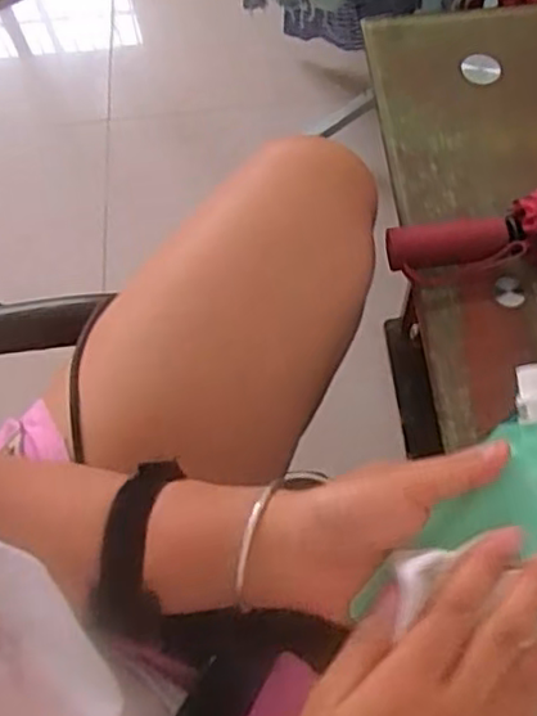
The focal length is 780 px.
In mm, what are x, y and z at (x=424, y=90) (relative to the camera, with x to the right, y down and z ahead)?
(139, -237, 664)

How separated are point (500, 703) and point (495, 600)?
1.56 inches

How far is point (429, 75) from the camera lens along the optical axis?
2.201 ft

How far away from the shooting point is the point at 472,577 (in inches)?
14.75

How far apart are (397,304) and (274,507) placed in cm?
90.4

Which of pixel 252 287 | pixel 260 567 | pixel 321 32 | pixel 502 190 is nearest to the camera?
pixel 260 567

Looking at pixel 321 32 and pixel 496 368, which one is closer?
pixel 496 368

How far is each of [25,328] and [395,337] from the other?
71.8 centimetres

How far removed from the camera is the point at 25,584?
0.354m

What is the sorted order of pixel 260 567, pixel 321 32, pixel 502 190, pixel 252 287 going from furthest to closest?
pixel 321 32 > pixel 502 190 > pixel 252 287 > pixel 260 567

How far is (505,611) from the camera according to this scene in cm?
36.8

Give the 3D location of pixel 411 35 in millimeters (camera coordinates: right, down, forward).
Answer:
(133, -299, 686)

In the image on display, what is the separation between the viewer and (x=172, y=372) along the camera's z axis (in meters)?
0.542

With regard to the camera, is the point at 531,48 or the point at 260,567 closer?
the point at 260,567

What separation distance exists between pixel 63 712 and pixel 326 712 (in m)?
0.109

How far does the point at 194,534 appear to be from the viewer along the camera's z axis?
0.406 metres

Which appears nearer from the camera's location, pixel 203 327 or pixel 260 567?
pixel 260 567

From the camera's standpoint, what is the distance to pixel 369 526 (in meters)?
0.380

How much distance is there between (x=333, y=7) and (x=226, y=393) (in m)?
0.976

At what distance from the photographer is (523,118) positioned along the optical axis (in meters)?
0.652

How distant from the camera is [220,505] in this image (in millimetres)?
412

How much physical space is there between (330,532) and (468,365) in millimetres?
232

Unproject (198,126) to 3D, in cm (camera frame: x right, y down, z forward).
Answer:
(-13.3, -43.6, 144.6)
